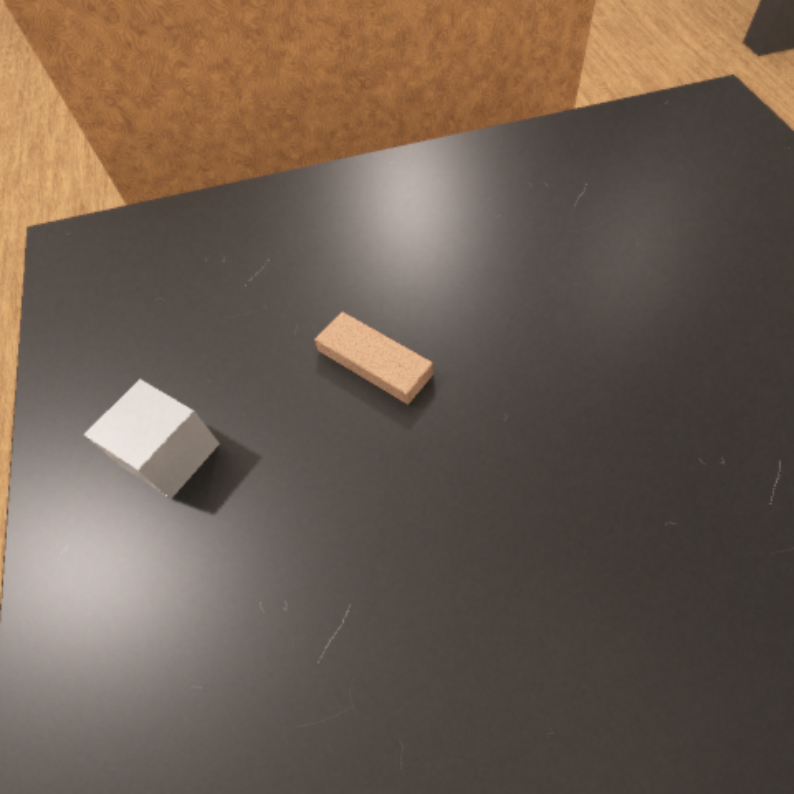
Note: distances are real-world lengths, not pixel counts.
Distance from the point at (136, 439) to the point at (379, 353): 0.148 metres
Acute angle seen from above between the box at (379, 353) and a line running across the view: 37°
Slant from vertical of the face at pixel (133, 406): 90°
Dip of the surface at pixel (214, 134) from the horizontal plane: 90°
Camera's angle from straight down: 31°
